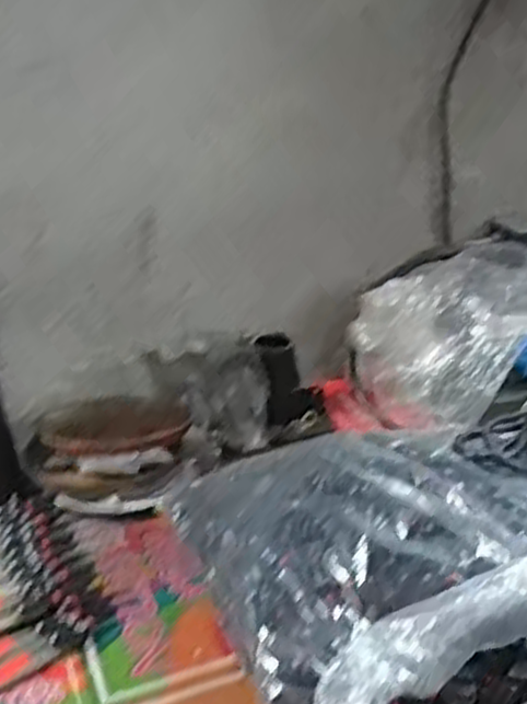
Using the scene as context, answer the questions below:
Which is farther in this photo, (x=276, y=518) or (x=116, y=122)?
(x=116, y=122)

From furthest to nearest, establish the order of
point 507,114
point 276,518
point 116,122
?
point 507,114
point 116,122
point 276,518

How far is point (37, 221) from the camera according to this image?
69.7 cm

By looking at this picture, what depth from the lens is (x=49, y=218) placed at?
69.8 cm

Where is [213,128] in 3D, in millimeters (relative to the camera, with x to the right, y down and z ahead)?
(-37, -171, 713)

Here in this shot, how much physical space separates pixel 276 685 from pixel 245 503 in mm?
137

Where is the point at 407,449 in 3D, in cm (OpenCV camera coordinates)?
(9.6, 6.6, 56.6)

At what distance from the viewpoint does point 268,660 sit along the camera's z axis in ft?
1.345

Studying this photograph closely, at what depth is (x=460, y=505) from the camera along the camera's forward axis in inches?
19.42

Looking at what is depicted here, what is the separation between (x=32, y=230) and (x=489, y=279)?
1.164 ft

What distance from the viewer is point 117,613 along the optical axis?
524mm

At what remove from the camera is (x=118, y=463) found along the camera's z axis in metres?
0.657

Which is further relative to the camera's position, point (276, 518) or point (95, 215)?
point (95, 215)

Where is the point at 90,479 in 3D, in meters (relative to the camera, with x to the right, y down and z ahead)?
(-0.129, 0.097, 0.654)

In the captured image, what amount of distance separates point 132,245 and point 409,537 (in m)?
0.358

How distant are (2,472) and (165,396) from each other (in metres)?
0.150

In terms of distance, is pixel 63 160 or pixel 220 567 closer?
pixel 220 567

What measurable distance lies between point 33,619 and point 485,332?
0.408 meters

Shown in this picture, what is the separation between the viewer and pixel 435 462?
0.556 metres

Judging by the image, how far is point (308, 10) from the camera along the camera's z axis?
0.746 metres

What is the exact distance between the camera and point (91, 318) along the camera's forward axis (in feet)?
2.377

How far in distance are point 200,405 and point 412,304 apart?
0.195 m

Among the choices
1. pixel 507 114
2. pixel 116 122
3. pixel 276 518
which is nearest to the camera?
pixel 276 518
